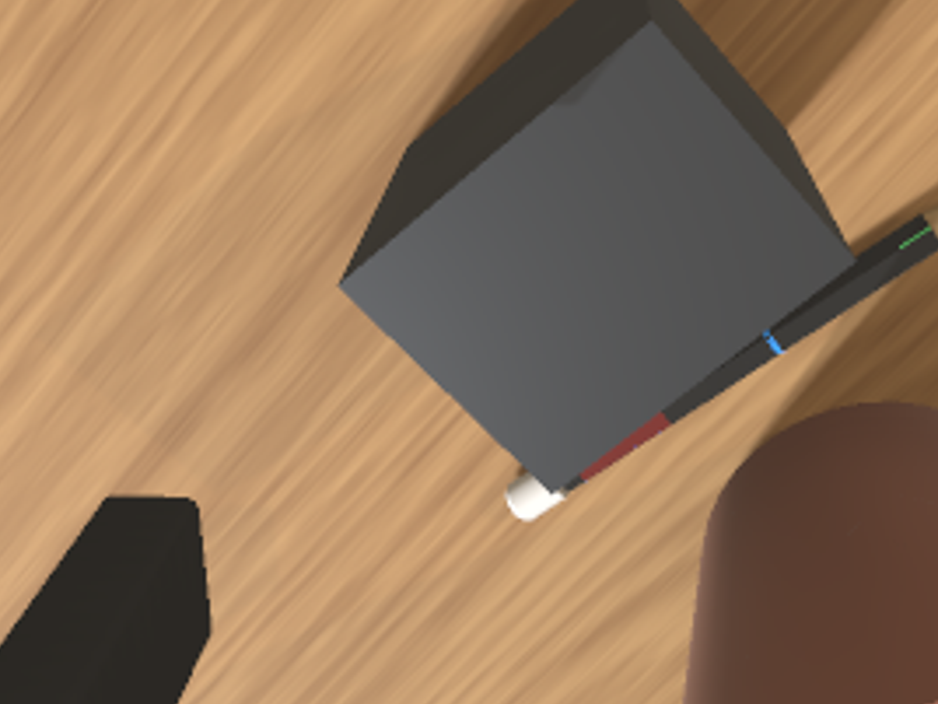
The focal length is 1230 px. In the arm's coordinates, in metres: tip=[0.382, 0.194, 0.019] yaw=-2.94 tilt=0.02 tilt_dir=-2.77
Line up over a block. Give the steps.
Block: at (593, 229)
Going straight down, the gripper lands at: (606, 373)
Offset right in the image: about -0.002 m
Offset up in the image: about 0.018 m
Image right, in the arm's axes = (cos(yaw), sin(yaw)) = (cos(-2.94), sin(-2.94)) = (-0.980, -0.200)
Image up, in the arm's axes = (-sin(yaw), cos(yaw)) = (0.200, -0.980)
Move = offset right * image right + offset up * image up = -0.002 * (-0.980, -0.200) + 0.018 * (0.200, -0.980) = (0.006, -0.017) m
New position = tip + move = (0.382, 0.194) + (0.006, -0.017) = (0.388, 0.177) m
Length of the move = sqrt(0.006^2 + (-0.017)^2) = 0.018 m
Lined up already (within 0.02 m)? 0.018 < 0.02, so yes
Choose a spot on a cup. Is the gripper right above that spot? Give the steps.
Cup: at (887, 649)
Going straight down, the gripper lands at: (606, 373)
Offset right in the image: about 0.031 m
Offset up in the image: about -0.025 m
Image right, in the arm's axes = (cos(yaw), sin(yaw)) = (cos(-2.94), sin(-2.94)) = (-0.980, -0.200)
Image up, in the arm's axes = (-sin(yaw), cos(yaw)) = (0.200, -0.980)
Move = offset right * image right + offset up * image up = 0.031 * (-0.980, -0.200) + (-0.025) * (0.200, -0.980) = (-0.035, 0.018) m
New position = tip + move = (0.382, 0.194) + (-0.035, 0.018) = (0.347, 0.212) m
Length of the move = sqrt((-0.035)^2 + 0.018^2) = 0.039 m
Lined up (within 0.02 m)? 0.039 >= 0.02, so no
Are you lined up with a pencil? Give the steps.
Pencil: at (785, 337)
Going straight down, the gripper lands at: (606, 373)
Offset right in the image: about 0.029 m
Offset up in the image: about -0.018 m, ignoring height (the point only appears above the landing spot because of the viewpoint)
Image right, in the arm's axes = (cos(yaw), sin(yaw)) = (cos(-2.94), sin(-2.94)) = (-0.980, -0.200)
Image up, in the arm's axes = (-sin(yaw), cos(yaw)) = (0.200, -0.980)
Move = offset right * image right + offset up * image up = 0.029 * (-0.980, -0.200) + (-0.018) * (0.200, -0.980) = (-0.032, 0.012) m
New position = tip + move = (0.382, 0.194) + (-0.032, 0.012) = (0.350, 0.206) m
Length of the move = sqrt((-0.032)^2 + 0.012^2) = 0.034 m
Lined up (within 0.02 m)? 0.034 >= 0.02, so no
